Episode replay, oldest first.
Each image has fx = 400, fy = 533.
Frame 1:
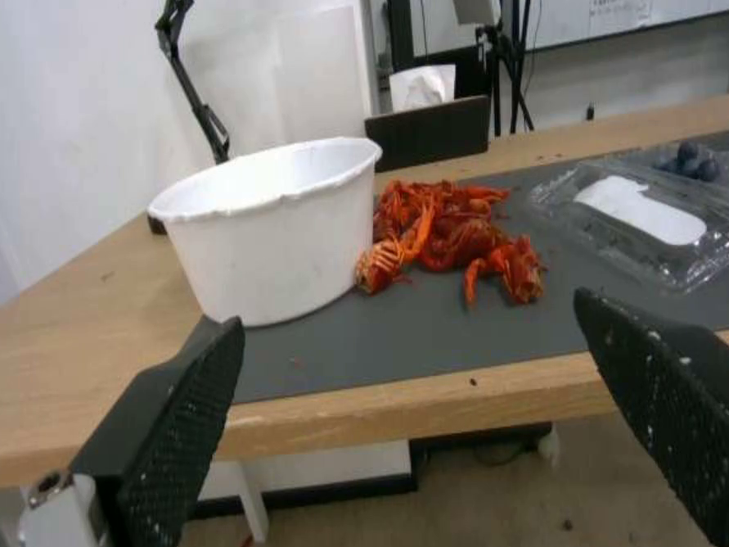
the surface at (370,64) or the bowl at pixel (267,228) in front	the bowl at pixel (267,228)
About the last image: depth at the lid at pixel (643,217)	34 cm
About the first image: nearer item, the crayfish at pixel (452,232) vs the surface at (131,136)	the crayfish at pixel (452,232)
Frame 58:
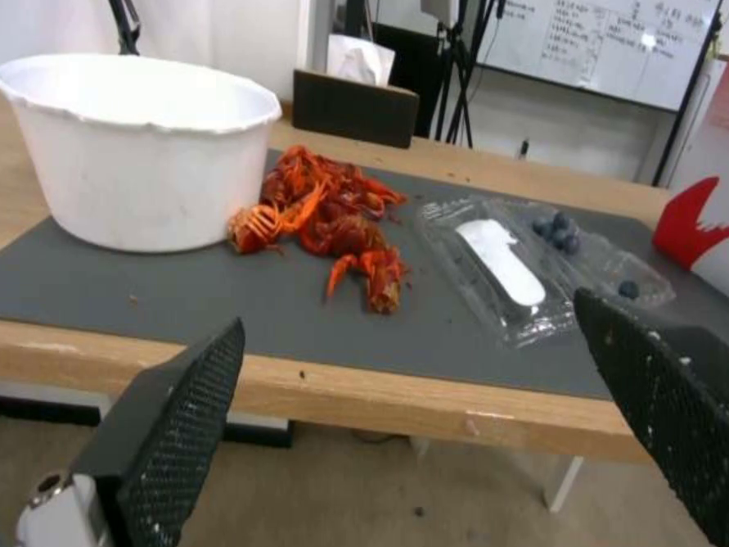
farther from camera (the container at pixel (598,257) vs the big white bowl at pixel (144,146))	the container
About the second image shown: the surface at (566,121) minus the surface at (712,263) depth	253 cm
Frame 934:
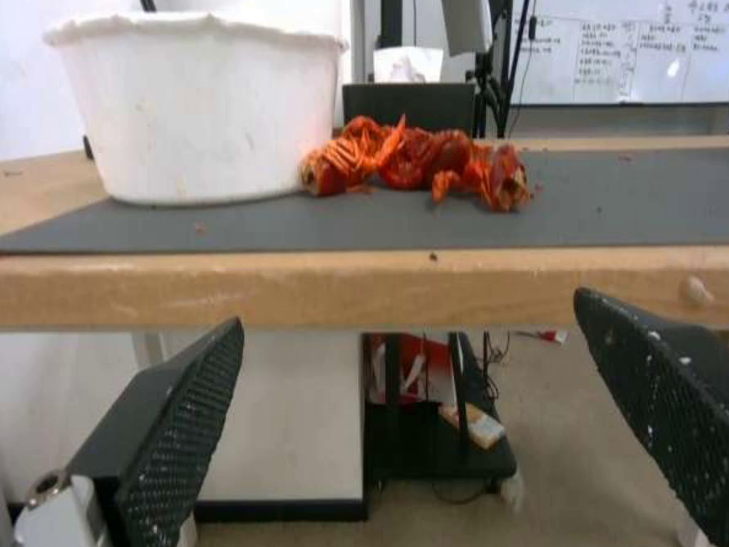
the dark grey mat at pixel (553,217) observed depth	24 cm
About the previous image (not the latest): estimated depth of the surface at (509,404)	27 cm
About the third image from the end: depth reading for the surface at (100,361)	37 cm
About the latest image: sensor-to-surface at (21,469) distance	105 cm
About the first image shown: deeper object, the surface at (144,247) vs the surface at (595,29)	the surface at (595,29)
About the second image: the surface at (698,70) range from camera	265 cm
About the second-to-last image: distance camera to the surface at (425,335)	32 cm
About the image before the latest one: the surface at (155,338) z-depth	27 cm
